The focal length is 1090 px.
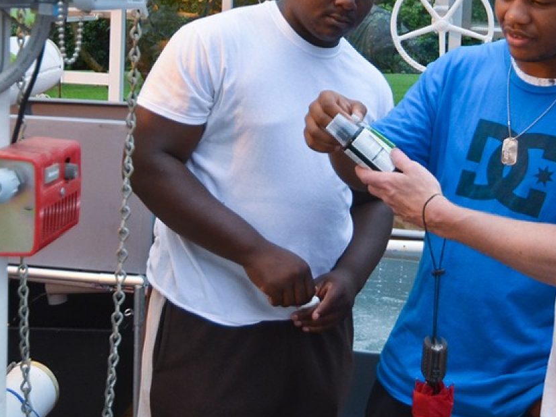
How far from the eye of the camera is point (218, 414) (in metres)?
1.97

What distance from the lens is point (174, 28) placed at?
6584 millimetres

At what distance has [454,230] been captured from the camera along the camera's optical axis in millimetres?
1486

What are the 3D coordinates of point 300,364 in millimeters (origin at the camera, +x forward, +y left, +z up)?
(2040, -41, -286)

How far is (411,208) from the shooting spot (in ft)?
5.06

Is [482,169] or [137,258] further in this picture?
[137,258]

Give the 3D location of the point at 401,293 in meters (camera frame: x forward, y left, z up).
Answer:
(3.27, -0.36, -0.25)

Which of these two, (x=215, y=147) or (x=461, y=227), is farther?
(x=215, y=147)

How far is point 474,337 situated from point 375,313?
135 cm

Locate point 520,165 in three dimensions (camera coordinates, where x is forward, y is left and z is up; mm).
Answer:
(1838, -401, 72)

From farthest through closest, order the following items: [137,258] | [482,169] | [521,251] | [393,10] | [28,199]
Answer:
[393,10] > [137,258] > [482,169] > [521,251] > [28,199]

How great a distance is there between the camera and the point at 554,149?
1828 millimetres

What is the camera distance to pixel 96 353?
3309 mm

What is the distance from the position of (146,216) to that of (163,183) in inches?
39.8

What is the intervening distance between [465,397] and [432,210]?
0.51 m

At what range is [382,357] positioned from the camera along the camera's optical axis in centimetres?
203

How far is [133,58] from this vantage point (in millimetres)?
1253

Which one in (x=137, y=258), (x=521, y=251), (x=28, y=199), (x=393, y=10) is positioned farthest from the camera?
(x=393, y=10)

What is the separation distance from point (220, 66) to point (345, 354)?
61cm

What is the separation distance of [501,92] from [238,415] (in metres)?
0.74

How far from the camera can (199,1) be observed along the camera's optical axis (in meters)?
6.52

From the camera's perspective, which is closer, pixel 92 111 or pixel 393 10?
pixel 92 111

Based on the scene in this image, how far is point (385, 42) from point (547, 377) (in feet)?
15.6
